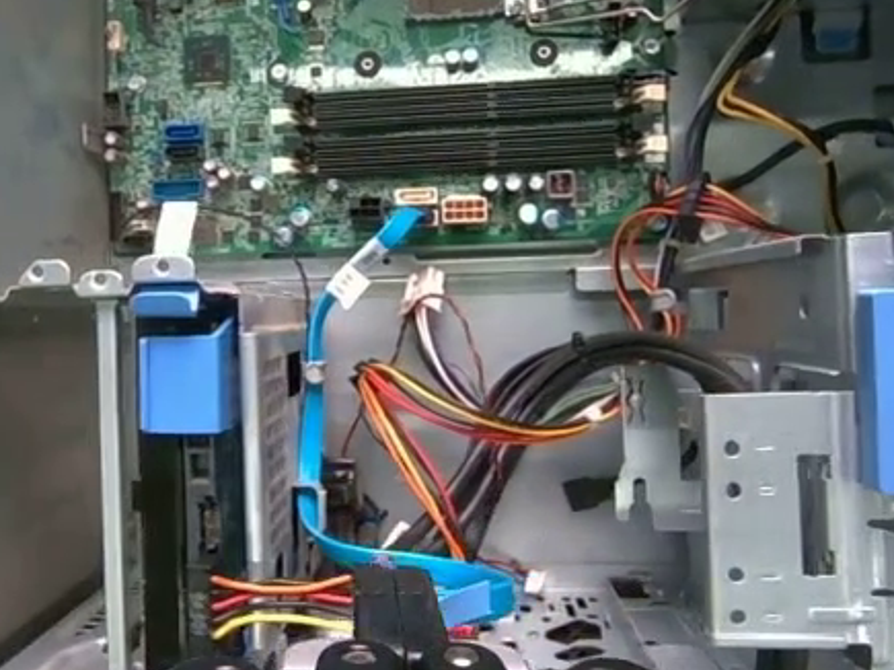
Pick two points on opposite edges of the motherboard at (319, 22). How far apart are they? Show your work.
True size ≈ 24.3 cm
Edge pixels: (109, 22), (671, 22)
Size in pixels = 671 − 109 = 562 px
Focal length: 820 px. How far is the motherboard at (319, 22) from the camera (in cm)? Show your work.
Distance = focal length × true size / size in pixels = 820 × 24.3 / 562 = 35.5 cm
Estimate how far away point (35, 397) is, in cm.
30.6
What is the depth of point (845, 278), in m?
0.19
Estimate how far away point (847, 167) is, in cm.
33.3
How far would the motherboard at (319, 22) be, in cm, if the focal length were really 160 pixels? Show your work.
Distance = focal length × true size / size in pixels = 160 × 24.3 / 562 = 6.9 cm
